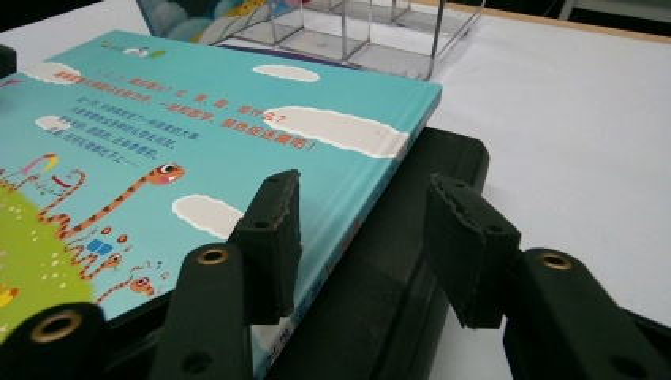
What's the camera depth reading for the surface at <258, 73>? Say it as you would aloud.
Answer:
eight inches
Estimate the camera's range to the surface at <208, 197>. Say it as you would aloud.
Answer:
five inches
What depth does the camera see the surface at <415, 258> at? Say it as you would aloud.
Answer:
five inches
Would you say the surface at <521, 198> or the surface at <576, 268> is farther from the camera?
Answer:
the surface at <521, 198>
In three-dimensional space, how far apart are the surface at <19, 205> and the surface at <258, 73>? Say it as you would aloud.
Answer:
five inches
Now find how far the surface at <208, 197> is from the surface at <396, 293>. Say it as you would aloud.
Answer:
three inches
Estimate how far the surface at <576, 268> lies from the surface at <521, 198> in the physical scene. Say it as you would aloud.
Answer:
six inches
